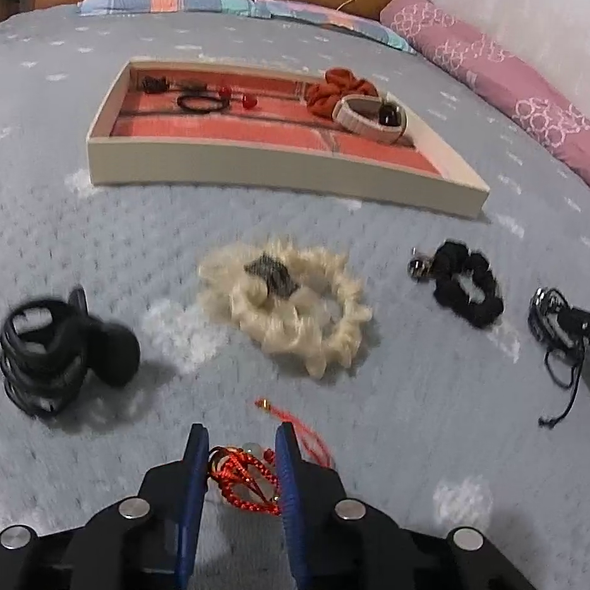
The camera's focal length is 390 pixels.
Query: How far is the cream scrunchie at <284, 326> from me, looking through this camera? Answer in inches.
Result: 6.1 in
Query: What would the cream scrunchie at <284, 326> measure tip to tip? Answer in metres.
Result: 0.087 m
